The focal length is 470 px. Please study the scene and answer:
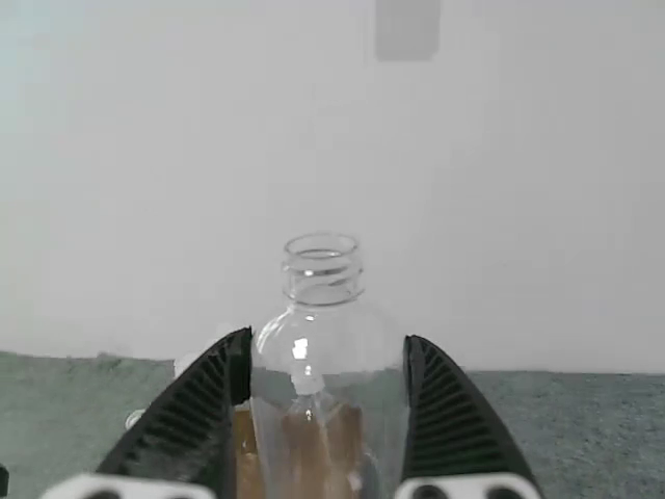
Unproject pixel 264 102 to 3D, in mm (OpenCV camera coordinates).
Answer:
(-76, -144, 457)

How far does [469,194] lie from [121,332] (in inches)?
17.85

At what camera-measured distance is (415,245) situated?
1.645ft

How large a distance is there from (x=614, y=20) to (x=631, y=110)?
7.9cm

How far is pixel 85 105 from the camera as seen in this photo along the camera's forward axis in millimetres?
476

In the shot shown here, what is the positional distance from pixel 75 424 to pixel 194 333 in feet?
0.510

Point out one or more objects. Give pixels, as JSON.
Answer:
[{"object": "open bottle", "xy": [321, 343]}]

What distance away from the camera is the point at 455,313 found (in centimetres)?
53.4

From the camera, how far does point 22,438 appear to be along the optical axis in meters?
0.501

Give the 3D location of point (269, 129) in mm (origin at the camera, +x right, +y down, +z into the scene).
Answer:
(-72, -120, 466)

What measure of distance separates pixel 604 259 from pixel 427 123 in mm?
233

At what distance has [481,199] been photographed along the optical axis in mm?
472

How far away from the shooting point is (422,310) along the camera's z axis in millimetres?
534

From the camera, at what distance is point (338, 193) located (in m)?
0.485

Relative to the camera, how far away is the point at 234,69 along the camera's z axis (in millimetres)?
448
